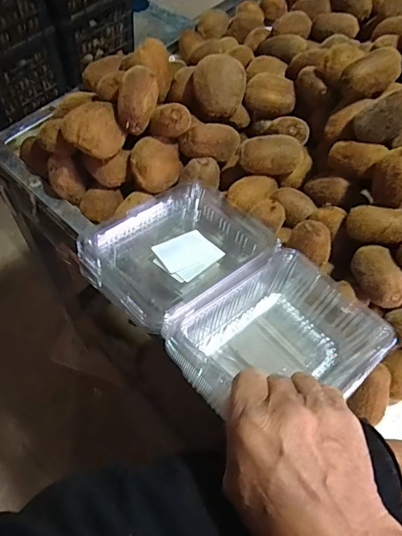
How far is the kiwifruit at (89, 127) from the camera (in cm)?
48.6
